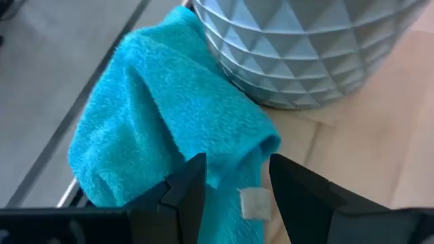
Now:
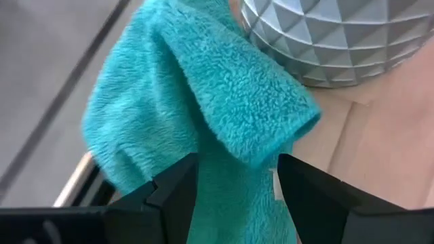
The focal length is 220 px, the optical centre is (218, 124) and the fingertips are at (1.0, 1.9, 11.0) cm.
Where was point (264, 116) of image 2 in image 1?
[219, 140]
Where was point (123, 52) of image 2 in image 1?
[107, 83]
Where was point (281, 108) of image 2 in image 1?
[234, 132]
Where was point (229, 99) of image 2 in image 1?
[189, 126]
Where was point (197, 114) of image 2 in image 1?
[169, 139]
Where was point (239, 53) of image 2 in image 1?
[199, 83]
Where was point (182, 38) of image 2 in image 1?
[150, 72]
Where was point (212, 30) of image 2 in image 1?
[177, 64]
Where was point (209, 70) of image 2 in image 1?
[172, 100]
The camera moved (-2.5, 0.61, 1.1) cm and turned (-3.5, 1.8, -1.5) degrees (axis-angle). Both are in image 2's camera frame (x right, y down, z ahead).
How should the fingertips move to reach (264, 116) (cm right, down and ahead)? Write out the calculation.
Match in image 1: (219, 140)
Lens distortion: small
Corrected for the turn = (219, 140) rotated by (3.5, -1.8, 1.5) degrees = (212, 126)
Shift in x = 212 - 264 = -52 px
Pixels from centre = 212 - 218 = -6 px
Depth = (focal length * move right - pixels from centre * move ahead) / shift = (220 * (-2.5) - (-6) * 1.1) / (-52) = (-550 - (-6.6)) / (-52) = -543.4 / (-52) = 10.4 cm
Right of the camera = (x - centre x) * depth / focal length = (264 - 218) * 10.4 / 220 = 2.2 cm
Down from the camera = (y - centre y) * depth / focal length = (116 - 124) * 10.4 / 220 = -0.4 cm
Offset = (right, down, depth) - fingertips = (2.2, -0.4, 10.4) - (1.0, 1.9, 11.0) = (1.2, -2.3, -0.6) cm
Between the fingers? no
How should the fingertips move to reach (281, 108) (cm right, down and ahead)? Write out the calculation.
Match in image 1: (234, 132)
Lens distortion: small
Corrected for the turn = (234, 132) rotated by (3.5, -1.8, 1.5) degrees = (227, 119)
Shift in x = 227 - 281 = -54 px
Pixels from centre = 227 - 218 = 9 px
Depth = (focal length * move right - pixels from centre * move ahead) / shift = (220 * (-2.5) - 9 * 1.1) / (-54) = (-550 - 9.9) / (-54) = -559.9 / (-54) = 10.4 cm
Right of the camera = (x - centre x) * depth / focal length = (281 - 218) * 10.4 / 220 = 3.0 cm
Down from the camera = (y - centre y) * depth / focal length = (108 - 124) * 10.4 / 220 = -0.8 cm
Offset = (right, down, depth) - fingertips = (3.0, -0.8, 10.4) - (1.0, 1.9, 11.0) = (2.0, -2.7, -0.6) cm
Between the fingers? no
